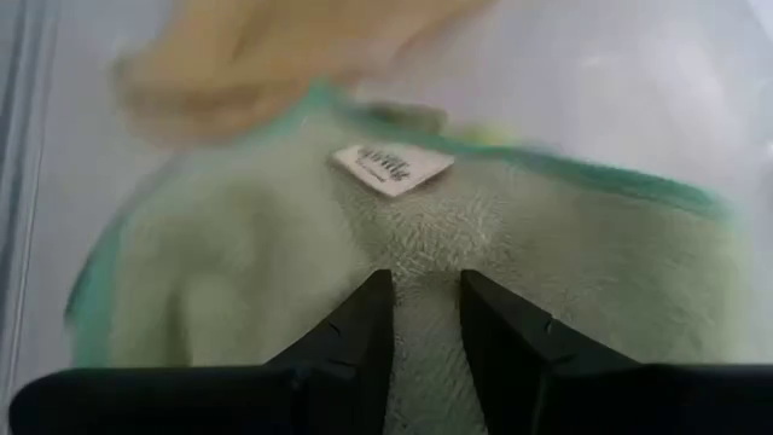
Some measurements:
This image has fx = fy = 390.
The gap from the gripper tips to the top green towel at (399, 230) is around 2.0 cm.
